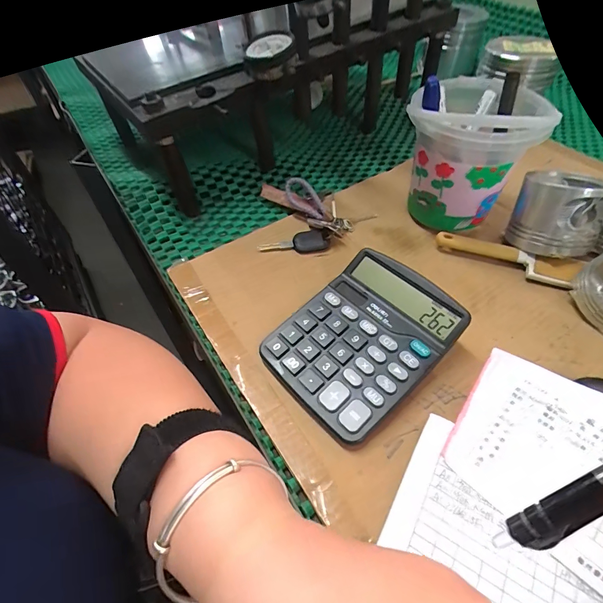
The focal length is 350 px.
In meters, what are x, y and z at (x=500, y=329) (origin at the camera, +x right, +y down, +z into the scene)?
(0.186, 0.027, 0.330)

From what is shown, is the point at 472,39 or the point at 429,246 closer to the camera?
the point at 429,246

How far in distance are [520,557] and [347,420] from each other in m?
0.126

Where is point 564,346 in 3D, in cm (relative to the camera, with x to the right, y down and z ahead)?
(23.6, 4.1, 31.7)

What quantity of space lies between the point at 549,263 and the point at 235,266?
1.073 feet

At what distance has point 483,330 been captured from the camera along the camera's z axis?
0.327m

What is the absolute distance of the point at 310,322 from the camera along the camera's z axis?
31.1cm

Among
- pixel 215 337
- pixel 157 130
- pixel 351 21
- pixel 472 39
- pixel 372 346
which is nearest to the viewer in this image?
pixel 372 346

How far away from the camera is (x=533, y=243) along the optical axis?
14.73 inches

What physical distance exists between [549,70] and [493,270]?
0.421 m

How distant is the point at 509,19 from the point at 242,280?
0.769 m

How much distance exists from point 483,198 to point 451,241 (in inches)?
2.09

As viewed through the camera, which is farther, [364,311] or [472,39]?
[472,39]

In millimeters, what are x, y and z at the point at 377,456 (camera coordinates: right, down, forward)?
(56, 114, 259)

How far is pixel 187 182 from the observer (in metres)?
0.465

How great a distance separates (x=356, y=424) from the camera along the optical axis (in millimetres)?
257

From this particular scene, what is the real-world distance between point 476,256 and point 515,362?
149 mm

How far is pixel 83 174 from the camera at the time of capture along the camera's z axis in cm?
56.9

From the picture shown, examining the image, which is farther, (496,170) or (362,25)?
(362,25)

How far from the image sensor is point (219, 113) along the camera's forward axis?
413 mm

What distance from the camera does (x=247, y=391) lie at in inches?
11.60

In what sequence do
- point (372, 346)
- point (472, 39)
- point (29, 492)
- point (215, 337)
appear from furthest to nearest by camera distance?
point (472, 39)
point (215, 337)
point (372, 346)
point (29, 492)

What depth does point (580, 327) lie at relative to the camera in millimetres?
325
